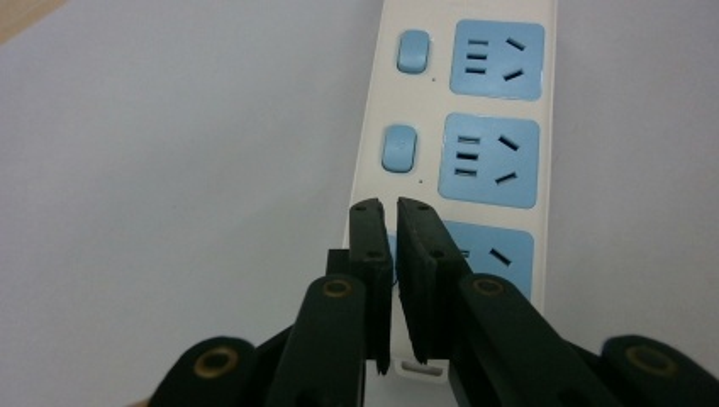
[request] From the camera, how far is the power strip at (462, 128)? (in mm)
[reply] Its depth is about 138 mm.
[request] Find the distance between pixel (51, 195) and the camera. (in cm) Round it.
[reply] Depth: 19 cm.
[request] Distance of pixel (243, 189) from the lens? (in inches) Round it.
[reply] It's roughly 7 in from the lens.
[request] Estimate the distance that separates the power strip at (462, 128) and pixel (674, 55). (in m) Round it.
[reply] My estimate is 0.12 m.
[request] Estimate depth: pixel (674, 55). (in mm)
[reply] Estimated at 170 mm.
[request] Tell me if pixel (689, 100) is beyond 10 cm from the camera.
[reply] yep
